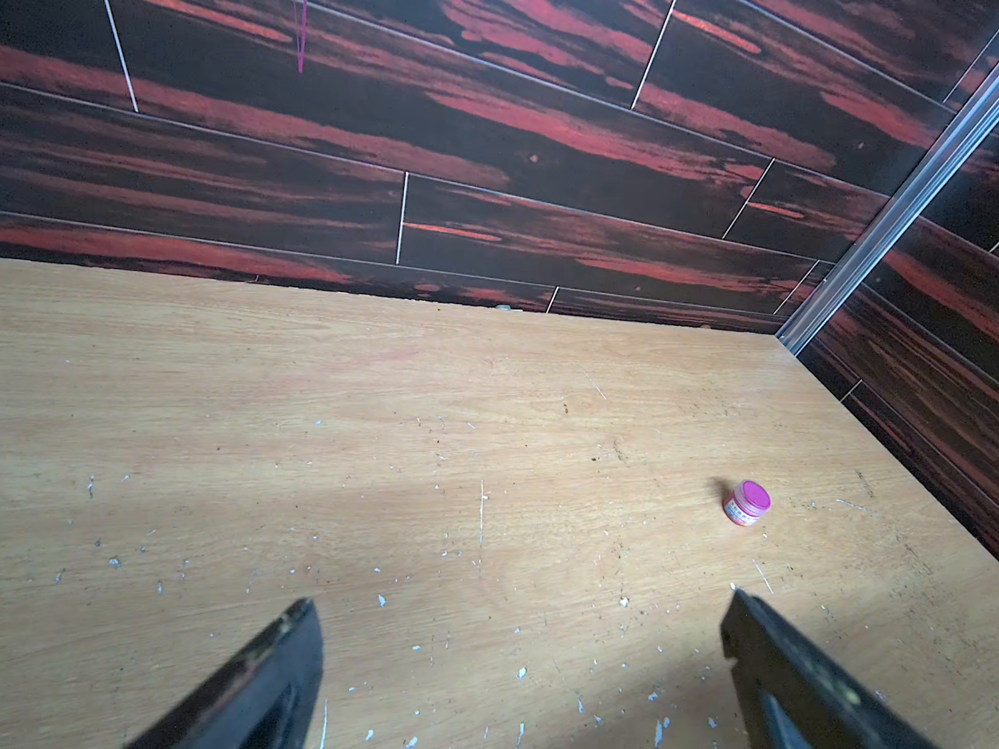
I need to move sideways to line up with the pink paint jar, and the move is 22.8 cm to the right.
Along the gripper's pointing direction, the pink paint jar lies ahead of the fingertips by 25.9 cm.
